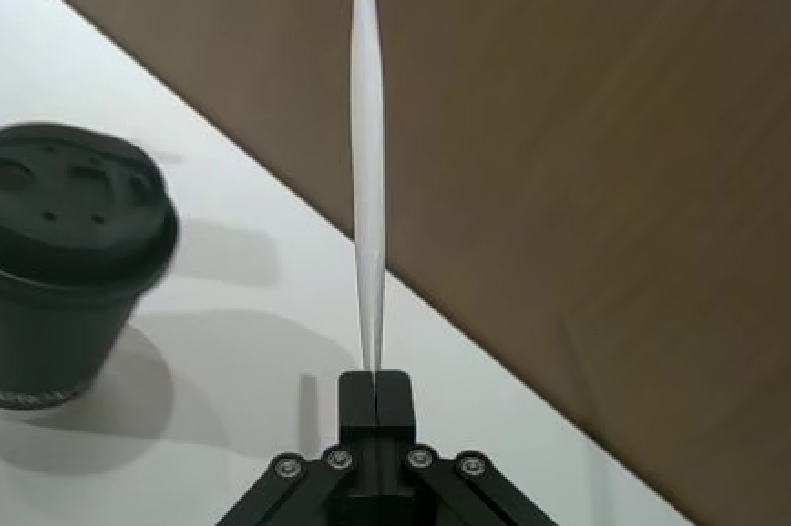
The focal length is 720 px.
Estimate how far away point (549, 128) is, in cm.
39.8
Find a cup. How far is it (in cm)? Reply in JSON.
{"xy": [51, 215], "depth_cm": 23.9}
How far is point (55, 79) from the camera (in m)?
0.487
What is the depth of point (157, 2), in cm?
51.0
